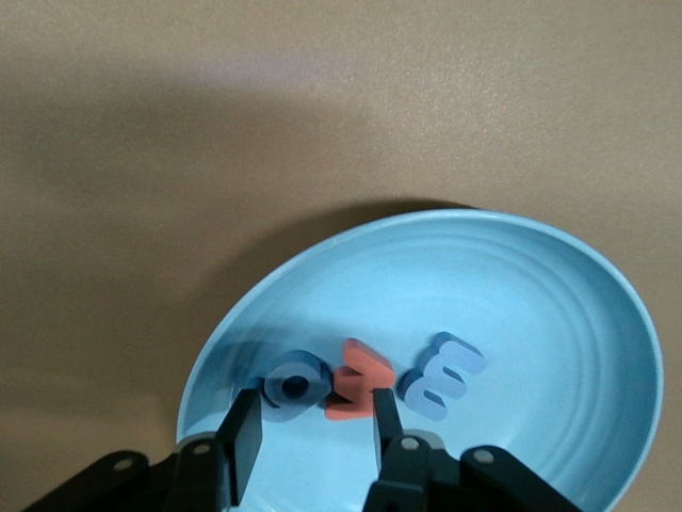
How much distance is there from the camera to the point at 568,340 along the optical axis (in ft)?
0.589

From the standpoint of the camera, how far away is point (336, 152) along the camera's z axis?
151mm

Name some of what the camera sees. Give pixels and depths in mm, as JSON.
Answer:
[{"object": "matte blue plate", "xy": [554, 319], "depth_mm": 176}]

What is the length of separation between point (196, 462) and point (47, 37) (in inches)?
5.48

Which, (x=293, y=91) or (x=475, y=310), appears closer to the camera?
(x=293, y=91)

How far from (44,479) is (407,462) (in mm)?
178

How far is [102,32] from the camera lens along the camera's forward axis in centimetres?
13.3

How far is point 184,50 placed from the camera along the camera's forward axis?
0.137 metres

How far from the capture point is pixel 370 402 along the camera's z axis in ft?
0.561

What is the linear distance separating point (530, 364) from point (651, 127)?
4.24 inches

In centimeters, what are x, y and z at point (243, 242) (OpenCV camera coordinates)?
(-3.8, -0.6, 15.8)

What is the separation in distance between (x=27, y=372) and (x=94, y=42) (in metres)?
0.132

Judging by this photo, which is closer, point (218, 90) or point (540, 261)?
point (218, 90)

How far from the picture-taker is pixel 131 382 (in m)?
0.173

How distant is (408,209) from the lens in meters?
0.161

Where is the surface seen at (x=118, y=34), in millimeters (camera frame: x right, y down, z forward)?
(-74, -73, 134)

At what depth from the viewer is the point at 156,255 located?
15.7cm
